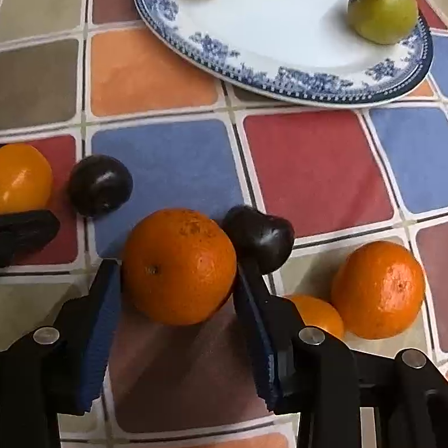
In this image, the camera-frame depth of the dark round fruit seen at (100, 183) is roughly 14.3cm.
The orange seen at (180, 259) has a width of 3.5cm.
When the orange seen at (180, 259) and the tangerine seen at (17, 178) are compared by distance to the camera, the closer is the orange.
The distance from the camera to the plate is 20.5cm.
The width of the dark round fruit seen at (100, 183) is 2.8cm.
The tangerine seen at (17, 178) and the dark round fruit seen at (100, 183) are 3.4cm apart.
